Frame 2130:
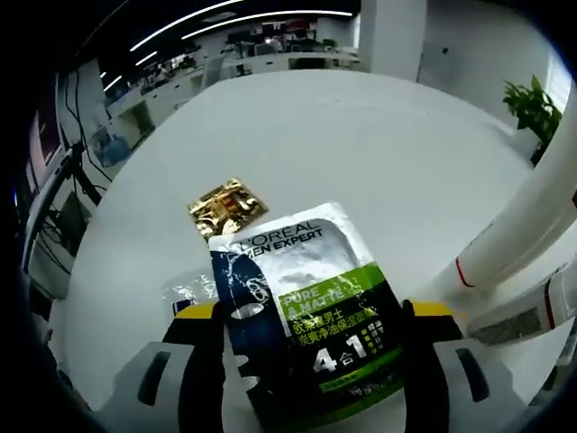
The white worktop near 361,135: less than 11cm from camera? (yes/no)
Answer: no
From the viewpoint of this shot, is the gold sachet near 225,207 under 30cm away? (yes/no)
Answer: yes
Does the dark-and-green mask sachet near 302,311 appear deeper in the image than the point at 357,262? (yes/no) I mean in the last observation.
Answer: no
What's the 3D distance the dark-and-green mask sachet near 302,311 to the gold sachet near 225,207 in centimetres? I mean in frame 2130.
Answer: 11.9cm
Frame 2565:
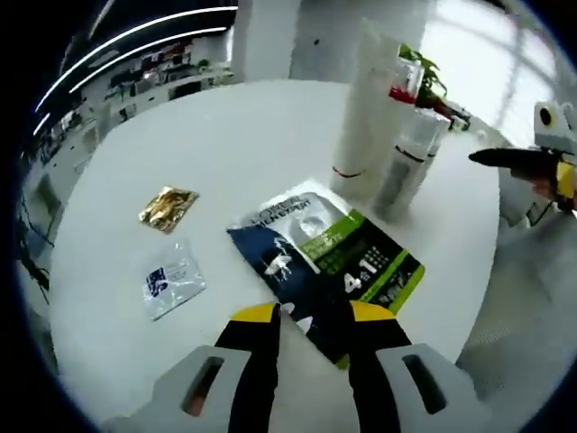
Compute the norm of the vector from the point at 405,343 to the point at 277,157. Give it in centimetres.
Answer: 26.0cm
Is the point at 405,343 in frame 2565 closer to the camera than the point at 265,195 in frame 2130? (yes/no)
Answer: yes
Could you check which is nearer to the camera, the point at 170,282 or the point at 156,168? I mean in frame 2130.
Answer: the point at 170,282
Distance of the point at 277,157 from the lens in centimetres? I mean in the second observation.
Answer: 26.0cm
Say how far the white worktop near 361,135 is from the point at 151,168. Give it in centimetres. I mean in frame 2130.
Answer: 34.4cm
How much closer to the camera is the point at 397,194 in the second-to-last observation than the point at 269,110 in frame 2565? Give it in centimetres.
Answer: 23.8cm
